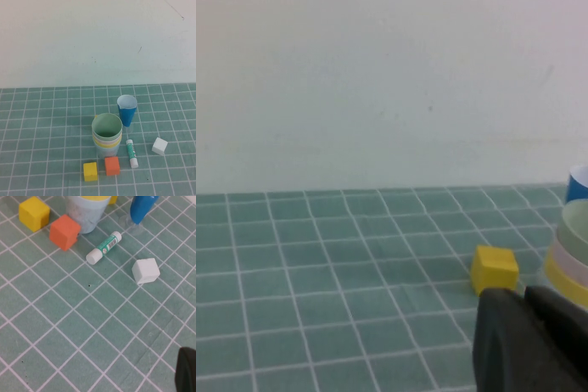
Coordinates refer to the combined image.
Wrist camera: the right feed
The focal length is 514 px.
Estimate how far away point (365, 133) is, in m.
0.650
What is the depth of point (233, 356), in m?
0.432
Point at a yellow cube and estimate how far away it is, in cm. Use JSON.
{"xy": [494, 269], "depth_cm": 51.0}
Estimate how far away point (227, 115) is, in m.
0.598
